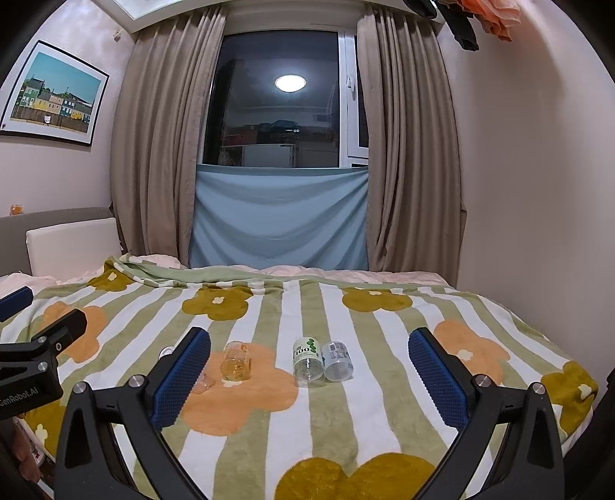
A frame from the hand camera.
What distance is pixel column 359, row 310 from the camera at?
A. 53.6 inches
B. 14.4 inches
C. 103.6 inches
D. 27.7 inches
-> D. 27.7 inches
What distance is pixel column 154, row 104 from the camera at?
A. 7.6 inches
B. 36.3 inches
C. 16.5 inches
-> B. 36.3 inches
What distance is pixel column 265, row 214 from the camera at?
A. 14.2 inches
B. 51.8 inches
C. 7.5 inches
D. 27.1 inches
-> B. 51.8 inches
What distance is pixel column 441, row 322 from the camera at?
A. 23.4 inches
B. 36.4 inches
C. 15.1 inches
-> A. 23.4 inches
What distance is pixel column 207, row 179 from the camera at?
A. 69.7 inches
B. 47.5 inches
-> B. 47.5 inches
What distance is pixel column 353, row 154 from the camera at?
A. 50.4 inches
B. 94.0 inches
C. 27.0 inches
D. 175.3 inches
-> A. 50.4 inches
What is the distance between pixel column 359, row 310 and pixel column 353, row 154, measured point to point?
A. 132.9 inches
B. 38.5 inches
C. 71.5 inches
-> B. 38.5 inches
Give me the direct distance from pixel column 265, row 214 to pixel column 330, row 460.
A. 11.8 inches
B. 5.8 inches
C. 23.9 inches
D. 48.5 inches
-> D. 48.5 inches
